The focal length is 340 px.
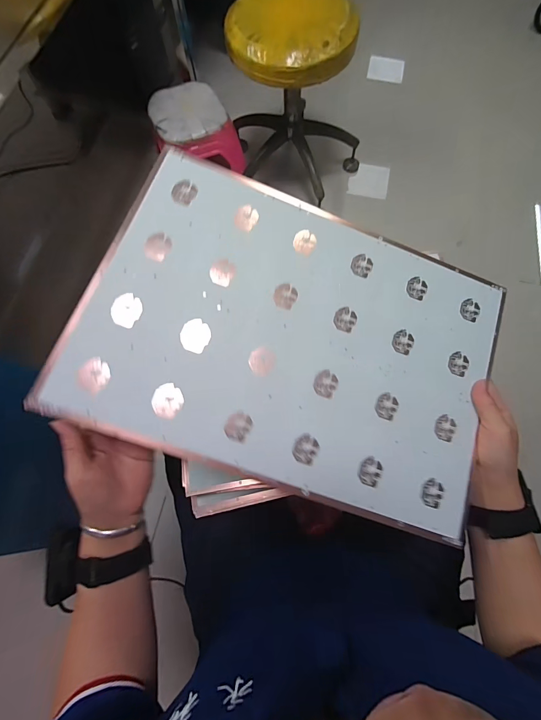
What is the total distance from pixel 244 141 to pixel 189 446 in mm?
1251

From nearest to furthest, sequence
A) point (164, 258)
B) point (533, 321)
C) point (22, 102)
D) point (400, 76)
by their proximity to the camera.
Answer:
1. point (164, 258)
2. point (22, 102)
3. point (400, 76)
4. point (533, 321)

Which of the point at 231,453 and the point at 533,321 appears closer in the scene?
the point at 231,453

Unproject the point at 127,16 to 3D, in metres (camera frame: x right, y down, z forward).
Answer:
(-0.396, -0.960, 0.933)

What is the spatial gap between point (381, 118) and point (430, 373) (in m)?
1.942

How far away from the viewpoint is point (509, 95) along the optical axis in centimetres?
147.3

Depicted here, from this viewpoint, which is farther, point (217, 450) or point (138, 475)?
point (138, 475)

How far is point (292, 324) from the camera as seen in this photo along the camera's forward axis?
1.143ft

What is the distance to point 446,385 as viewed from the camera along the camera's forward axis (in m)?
0.360

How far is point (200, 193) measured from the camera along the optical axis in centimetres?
36.0

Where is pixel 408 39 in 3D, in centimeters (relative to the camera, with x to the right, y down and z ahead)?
(65.6, -151.7, 152.1)

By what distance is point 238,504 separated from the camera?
44.6 cm

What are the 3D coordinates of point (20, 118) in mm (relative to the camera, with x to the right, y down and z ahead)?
(-838, -814, 1153)

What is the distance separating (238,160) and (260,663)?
1.193 metres

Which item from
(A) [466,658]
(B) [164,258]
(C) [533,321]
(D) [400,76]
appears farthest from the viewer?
(C) [533,321]

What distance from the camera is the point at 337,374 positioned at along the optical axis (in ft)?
1.133

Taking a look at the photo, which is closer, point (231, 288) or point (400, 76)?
point (231, 288)

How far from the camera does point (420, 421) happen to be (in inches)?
13.69

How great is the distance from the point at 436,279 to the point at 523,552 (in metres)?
0.300

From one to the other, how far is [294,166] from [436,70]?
1.058m

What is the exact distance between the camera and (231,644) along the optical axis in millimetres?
293

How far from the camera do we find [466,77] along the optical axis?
1.500 m

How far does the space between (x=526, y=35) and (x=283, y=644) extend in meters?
2.217
